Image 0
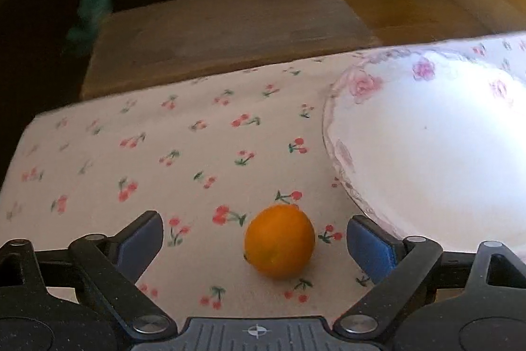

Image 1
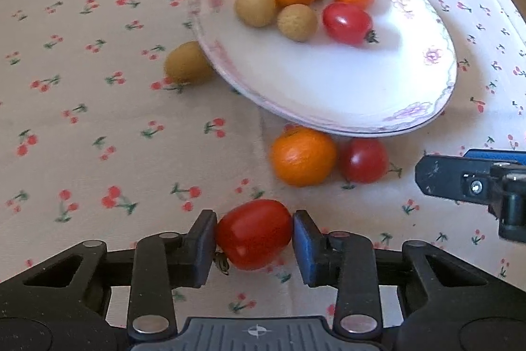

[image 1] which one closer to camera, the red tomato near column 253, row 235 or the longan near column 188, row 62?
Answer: The red tomato
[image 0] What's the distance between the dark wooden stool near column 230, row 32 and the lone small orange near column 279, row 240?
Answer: 22.9 centimetres
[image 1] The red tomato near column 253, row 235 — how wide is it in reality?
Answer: 3.2 centimetres
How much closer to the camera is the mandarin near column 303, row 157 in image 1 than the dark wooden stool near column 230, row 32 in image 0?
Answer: 15.3 centimetres
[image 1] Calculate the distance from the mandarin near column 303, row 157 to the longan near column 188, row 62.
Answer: 8.4 centimetres
